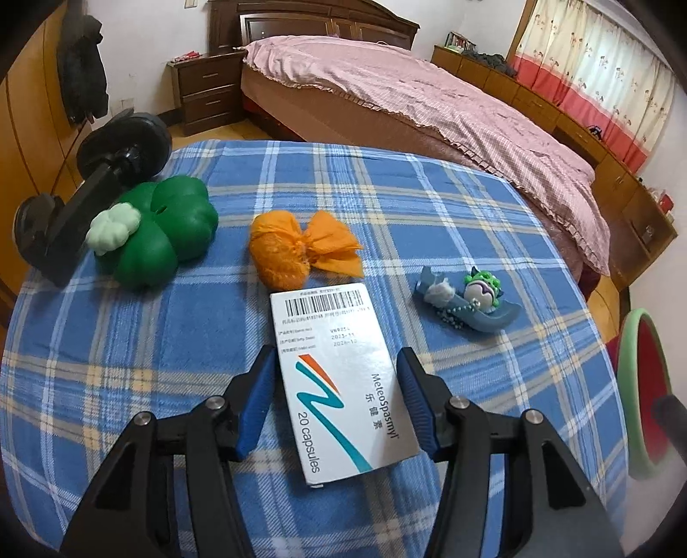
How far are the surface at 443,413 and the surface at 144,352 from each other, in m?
Approximately 0.143 m.
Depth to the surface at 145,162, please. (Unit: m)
It's about 0.156 m away.
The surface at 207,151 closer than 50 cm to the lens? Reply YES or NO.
YES
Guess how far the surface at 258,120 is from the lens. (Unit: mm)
I'd say 1326 mm.
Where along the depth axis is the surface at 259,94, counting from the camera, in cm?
I'd say 110.7 cm.
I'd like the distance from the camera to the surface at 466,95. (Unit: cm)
Close to 106.9 cm.
